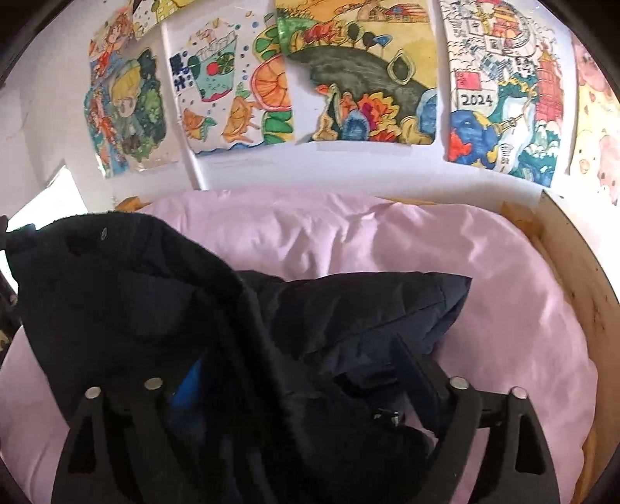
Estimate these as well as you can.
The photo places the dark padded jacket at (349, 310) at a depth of 151 millimeters.
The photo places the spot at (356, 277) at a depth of 175 millimeters.
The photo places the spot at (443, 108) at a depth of 279 millimeters.
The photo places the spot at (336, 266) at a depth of 300 millimeters.
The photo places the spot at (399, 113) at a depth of 317 millimeters.
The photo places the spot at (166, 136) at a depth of 451 millimeters.
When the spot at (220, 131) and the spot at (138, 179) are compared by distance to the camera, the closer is the spot at (220, 131).
